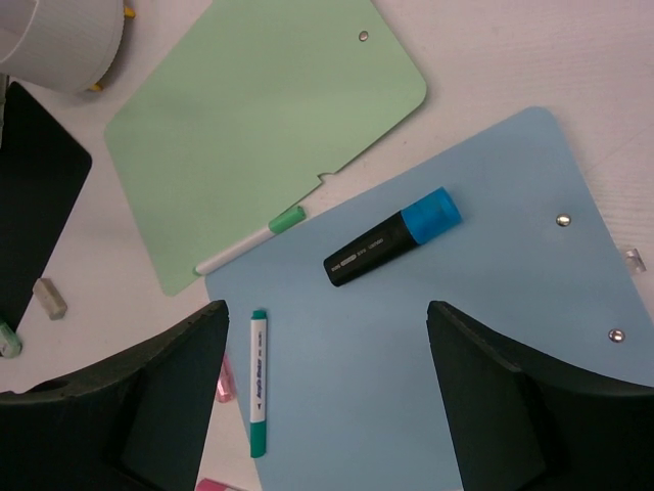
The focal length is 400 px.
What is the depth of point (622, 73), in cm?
23.6
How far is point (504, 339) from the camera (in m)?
0.103
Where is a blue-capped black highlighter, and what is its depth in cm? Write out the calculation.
Location: (432, 215)
Opposite edges: (328, 275), (454, 203)
Span in pixels = sqrt((454 - 328)^2 + (275 - 203)^2) = 145 px
Real span ≈ 10.4 cm
Depth = focal length * real span / span in pixels = 400 * 10.4 / 145 = 28.7 cm
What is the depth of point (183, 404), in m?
0.103
